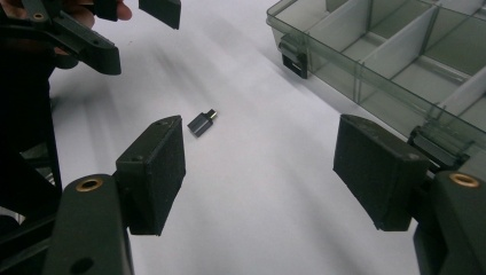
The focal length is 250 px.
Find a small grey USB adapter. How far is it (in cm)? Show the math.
Position in the image: (202, 123)
Edge pixels: (192, 132), (214, 110)
Span in the image = √((214 - 192)² + (132 - 110)²) = 31 px
Real span ≈ 2.7 cm
Distance = focal length · real span / span in the image = 250 · 2.7 / 31 = 21.8 cm
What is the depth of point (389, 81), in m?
0.134
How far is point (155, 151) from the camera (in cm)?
6.2
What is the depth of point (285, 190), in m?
0.165
